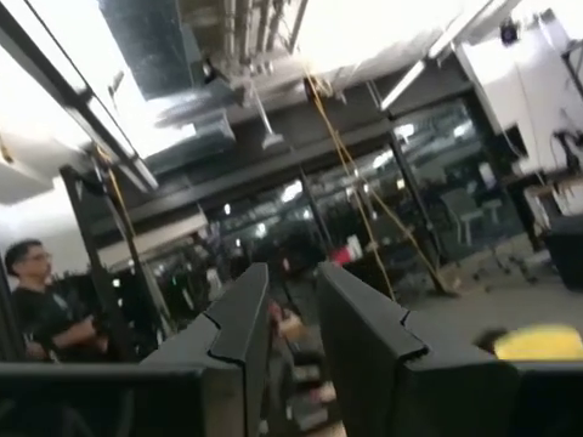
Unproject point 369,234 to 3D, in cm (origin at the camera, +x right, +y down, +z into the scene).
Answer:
(82.6, 17.3, 431.6)

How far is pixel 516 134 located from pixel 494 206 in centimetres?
93.6

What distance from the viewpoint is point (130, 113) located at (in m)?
3.10

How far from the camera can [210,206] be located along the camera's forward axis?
4.36 meters

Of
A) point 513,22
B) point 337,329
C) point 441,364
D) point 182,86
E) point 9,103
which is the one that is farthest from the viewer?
point 513,22

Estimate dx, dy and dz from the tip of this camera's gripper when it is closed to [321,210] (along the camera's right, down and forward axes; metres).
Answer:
(0.315, -0.107, 4.295)

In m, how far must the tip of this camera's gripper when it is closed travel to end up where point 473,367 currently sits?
0.07

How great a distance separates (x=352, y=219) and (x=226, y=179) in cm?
146.2

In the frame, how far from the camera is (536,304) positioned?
3.09 metres

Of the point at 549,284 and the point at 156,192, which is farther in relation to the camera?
the point at 156,192

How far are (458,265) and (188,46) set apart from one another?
3.39m

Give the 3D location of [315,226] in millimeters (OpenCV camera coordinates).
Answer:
(249, 84, 4376)

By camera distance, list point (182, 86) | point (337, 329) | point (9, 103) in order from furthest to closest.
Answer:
1. point (182, 86)
2. point (9, 103)
3. point (337, 329)

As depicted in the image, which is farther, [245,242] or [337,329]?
[245,242]

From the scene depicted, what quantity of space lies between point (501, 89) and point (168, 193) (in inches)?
144.56

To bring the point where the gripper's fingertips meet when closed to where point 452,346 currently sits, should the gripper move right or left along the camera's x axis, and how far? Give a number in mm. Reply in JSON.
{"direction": "right", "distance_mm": 24}

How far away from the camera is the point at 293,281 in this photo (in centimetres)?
428.1

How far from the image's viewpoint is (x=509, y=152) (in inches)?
146.08

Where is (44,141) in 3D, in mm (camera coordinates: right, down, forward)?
(-1806, -565, 2749)

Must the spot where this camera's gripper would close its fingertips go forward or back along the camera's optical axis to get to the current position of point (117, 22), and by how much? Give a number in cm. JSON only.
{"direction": "forward", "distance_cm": 206.6}

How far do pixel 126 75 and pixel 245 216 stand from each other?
2042mm

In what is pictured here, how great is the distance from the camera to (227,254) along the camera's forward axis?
4.29 m

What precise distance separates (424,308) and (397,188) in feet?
4.28

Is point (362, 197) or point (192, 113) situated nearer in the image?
point (192, 113)

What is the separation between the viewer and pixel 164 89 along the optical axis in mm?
3013

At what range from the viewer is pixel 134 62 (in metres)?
2.57

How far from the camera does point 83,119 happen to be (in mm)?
2480
